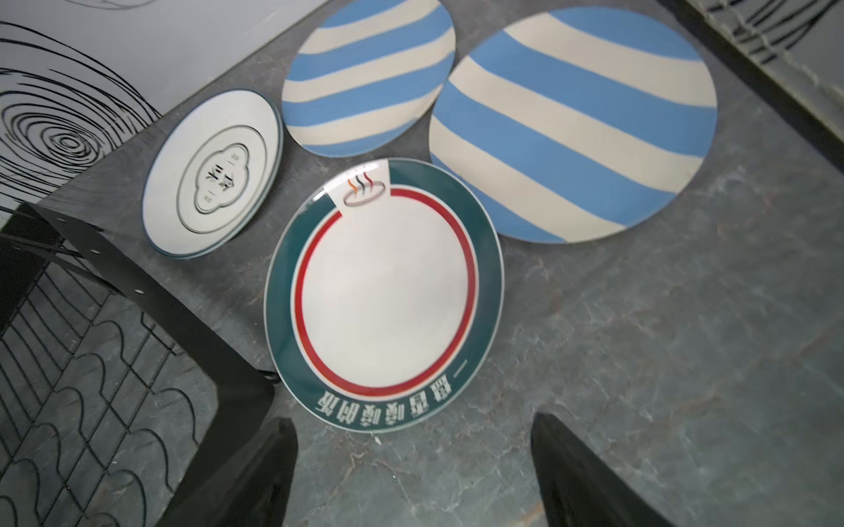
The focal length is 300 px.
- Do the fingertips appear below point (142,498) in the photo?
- No
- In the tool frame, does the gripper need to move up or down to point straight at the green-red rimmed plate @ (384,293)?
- Down
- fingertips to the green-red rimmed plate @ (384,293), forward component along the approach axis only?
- About 0.146 meters
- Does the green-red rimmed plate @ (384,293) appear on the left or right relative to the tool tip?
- Left
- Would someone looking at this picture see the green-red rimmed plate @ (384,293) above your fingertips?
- Yes
